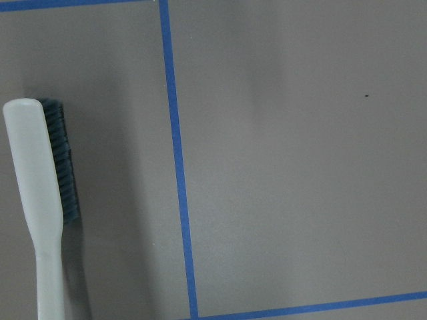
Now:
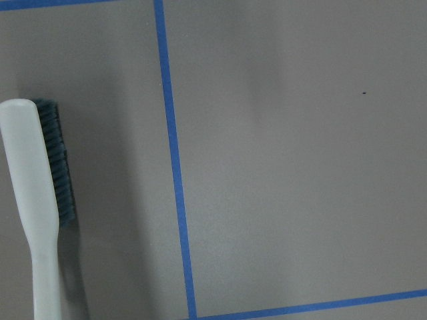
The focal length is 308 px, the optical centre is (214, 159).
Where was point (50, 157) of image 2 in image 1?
[55, 156]
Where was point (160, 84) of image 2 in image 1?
[164, 85]
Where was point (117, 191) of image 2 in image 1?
[120, 191]
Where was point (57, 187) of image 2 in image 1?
[61, 186]
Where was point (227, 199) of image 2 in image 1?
[229, 199]
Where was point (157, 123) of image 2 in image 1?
[161, 123]
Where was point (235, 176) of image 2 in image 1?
[237, 177]
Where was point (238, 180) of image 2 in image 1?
[241, 181]
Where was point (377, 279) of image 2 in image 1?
[378, 281]
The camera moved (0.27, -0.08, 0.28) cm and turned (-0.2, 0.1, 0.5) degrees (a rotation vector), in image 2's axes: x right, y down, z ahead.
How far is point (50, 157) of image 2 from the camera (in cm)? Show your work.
Same point in image 1: (55, 156)
Lens distortion: small
Corrected for the turn = (55, 156) rotated by (0.2, -0.1, -0.5) degrees = (54, 156)
Shift in x = 54 - 50 = 4 px, too small to triangulate
Estimated depth ~ 34.7 cm
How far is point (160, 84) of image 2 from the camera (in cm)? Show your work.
Same point in image 1: (164, 85)
Lens distortion: small
Corrected for the turn = (164, 85) rotated by (0.2, -0.1, -0.5) degrees = (163, 84)
Shift in x = 163 - 160 = 3 px, too small to triangulate
Estimated depth ~ 35.2 cm
